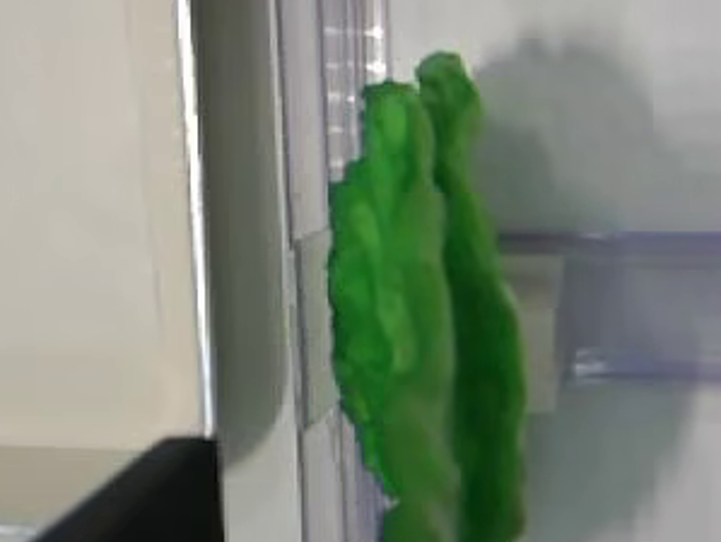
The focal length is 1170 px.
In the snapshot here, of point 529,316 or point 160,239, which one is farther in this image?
point 160,239

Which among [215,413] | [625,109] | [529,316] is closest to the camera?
[529,316]

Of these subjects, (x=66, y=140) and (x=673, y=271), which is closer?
(x=673, y=271)

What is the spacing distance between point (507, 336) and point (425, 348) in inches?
0.99

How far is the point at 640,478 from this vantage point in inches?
10.25

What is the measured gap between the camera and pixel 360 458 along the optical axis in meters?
0.28

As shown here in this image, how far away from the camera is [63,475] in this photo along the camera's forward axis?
28.6 cm

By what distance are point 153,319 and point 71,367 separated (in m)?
0.02

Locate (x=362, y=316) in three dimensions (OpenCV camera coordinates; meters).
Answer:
(0.000, 0.006, 0.167)

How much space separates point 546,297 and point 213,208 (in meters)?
0.08

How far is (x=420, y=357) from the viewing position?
0.15 metres

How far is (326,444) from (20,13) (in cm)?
11.8

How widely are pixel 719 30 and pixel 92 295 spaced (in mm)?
154

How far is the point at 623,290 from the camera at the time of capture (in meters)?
0.25

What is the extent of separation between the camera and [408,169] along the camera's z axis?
0.17 m

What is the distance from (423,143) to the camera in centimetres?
17.0

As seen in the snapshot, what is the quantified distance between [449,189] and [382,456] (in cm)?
4.7

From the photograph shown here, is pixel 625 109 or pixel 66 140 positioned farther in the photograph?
pixel 66 140

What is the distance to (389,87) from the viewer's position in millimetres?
175

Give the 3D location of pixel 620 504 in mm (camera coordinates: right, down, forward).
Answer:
(59, 53, 263)

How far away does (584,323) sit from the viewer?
255 mm

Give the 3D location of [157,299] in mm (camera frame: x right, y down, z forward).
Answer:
(-46, 7, 280)

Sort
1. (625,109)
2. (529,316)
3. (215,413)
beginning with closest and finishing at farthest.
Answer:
(529,316)
(625,109)
(215,413)
